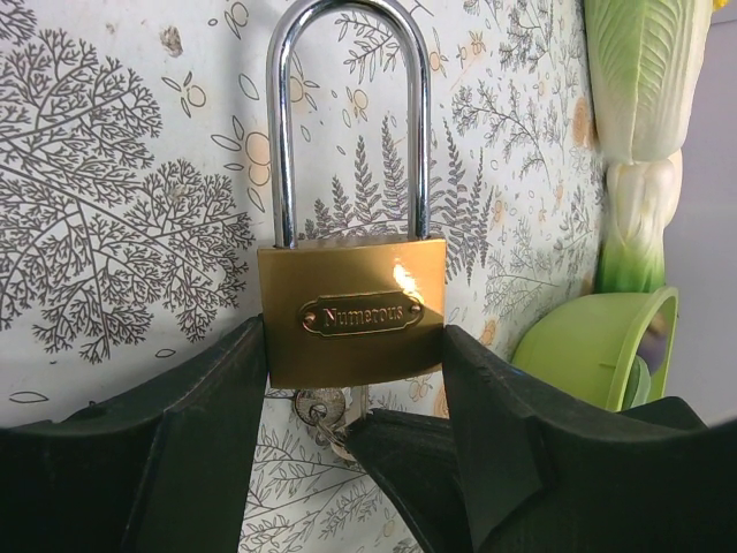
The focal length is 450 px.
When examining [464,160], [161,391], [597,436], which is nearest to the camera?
[597,436]

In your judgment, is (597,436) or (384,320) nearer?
(597,436)

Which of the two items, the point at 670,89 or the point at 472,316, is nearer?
the point at 472,316

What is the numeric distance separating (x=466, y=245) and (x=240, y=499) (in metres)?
0.18

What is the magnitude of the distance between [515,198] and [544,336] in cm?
10.6

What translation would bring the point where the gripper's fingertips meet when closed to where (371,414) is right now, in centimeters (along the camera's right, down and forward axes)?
(0.6, 3.0, 1.3)

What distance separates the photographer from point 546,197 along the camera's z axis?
0.34m

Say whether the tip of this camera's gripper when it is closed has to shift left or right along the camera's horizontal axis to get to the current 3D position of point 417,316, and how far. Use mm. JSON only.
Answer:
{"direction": "right", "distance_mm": 19}

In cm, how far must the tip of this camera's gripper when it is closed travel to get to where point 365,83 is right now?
9.6

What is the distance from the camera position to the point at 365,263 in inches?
5.19

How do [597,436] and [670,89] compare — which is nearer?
[597,436]

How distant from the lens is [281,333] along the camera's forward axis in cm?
13.4

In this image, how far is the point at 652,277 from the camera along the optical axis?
1.535 feet

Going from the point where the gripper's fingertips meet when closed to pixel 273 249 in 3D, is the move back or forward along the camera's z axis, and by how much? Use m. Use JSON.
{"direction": "back", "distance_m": 0.019}

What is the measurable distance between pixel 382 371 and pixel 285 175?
66 millimetres

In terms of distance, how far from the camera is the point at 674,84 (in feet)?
1.11

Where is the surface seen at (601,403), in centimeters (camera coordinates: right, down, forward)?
(14.5, 7.4, 26.8)

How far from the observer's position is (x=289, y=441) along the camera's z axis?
171 millimetres

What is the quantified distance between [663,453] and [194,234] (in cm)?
11.8

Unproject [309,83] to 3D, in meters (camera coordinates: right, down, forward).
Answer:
(-0.017, -0.066, 0.151)

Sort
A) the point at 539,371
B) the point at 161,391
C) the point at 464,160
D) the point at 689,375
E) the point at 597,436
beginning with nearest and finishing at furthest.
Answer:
the point at 597,436 → the point at 161,391 → the point at 464,160 → the point at 539,371 → the point at 689,375

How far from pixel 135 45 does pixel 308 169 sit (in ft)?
0.21

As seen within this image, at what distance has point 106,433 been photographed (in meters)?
0.06

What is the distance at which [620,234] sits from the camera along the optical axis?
1.532ft

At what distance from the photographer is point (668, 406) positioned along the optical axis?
16.3 cm

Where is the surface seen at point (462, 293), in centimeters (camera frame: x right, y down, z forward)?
(5.9, 0.7, 26.1)

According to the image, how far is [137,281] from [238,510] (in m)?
0.07
